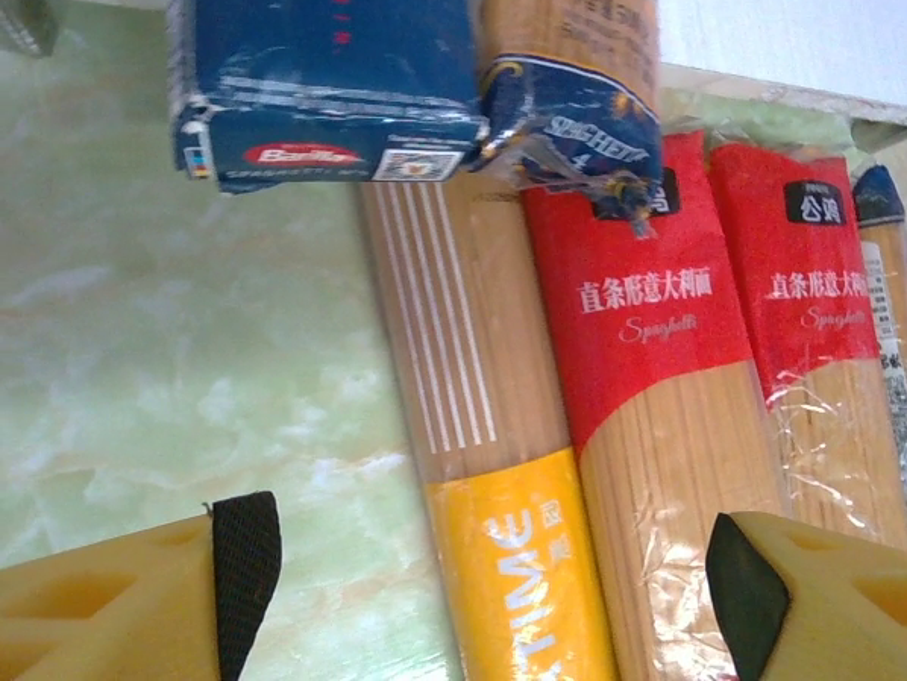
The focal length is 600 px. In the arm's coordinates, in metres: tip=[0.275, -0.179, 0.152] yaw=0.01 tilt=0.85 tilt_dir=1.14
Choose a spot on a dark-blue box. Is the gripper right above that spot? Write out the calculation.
Dark-blue box: pixel (322, 65)
Where the gripper would land: (330, 476)
Error right in the image ≈ -0.028 m
Error up in the image ≈ 0.093 m
Image right, in the arm's axes = (cos(yaw), sin(yaw)) = (cos(0.01), sin(0.01)) = (1.000, 0.010)
Image up, in the arm's axes = (-sin(yaw), cos(yaw)) = (-0.010, 1.000)
Move = error right · image right + error up · image up = -0.028 · (1.000, 0.010) + 0.093 · (-0.010, 1.000) = (-0.029, 0.093) m
Goal = tip + move = (0.275, -0.179) + (-0.029, 0.093) = (0.246, -0.086) m
Distance to move = √((-0.029)² + 0.093²) = 0.097 m
Lined up (within 0.02 m)? 0.097 ≥ 0.02, so no
